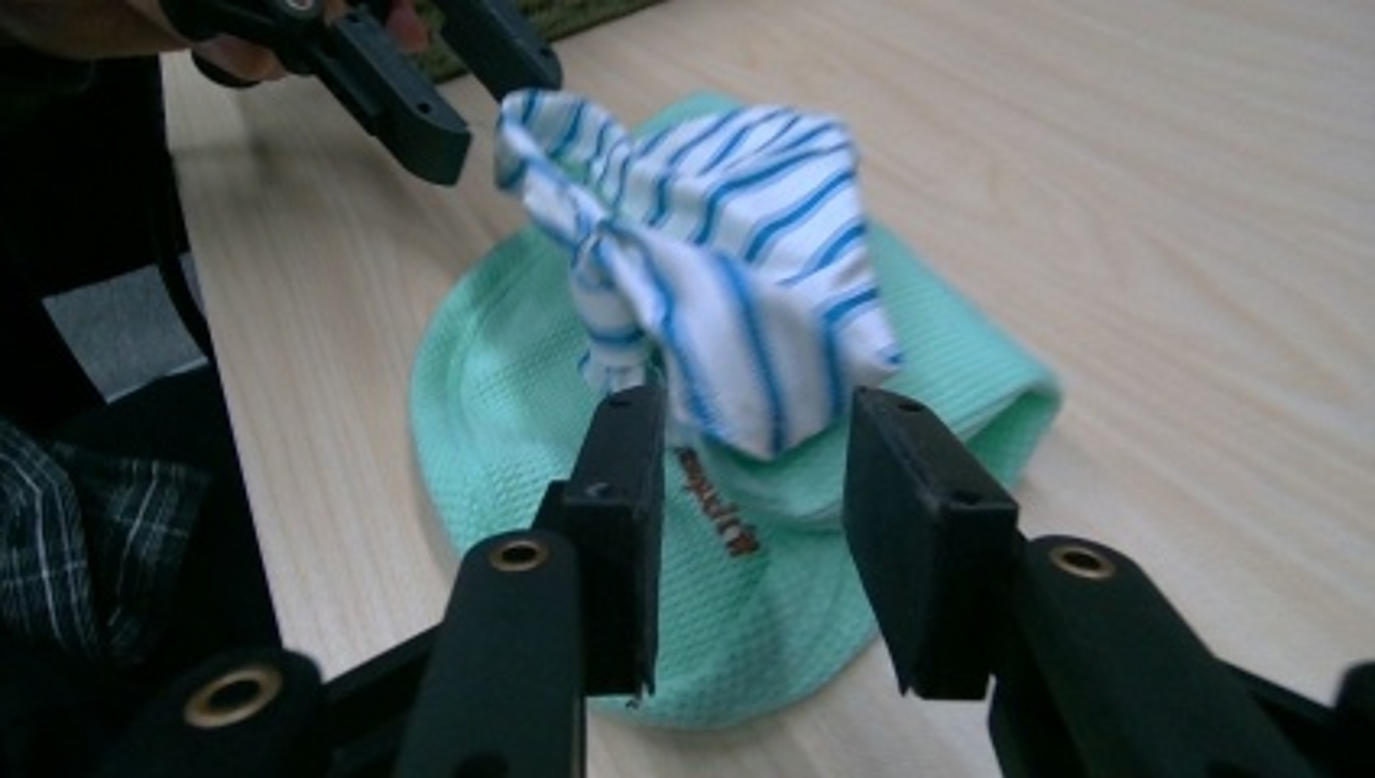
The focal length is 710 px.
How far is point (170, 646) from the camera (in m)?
0.267
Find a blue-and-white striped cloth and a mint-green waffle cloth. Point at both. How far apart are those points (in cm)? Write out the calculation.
Blue-and-white striped cloth: at (705, 218), depth: about 15.0 cm
Mint-green waffle cloth: at (766, 617), depth: about 14.5 cm
Offset across the image: about 8.4 cm
Depth offset = 15.0 - 14.5 = 0.5 cm
Straight-line distance = sqrt(offset across the image^2 + depth offset^2) = sqrt(8.4^2 + 0.5^2) = 8.4 cm
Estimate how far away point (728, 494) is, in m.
0.149
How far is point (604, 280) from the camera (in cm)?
14.8
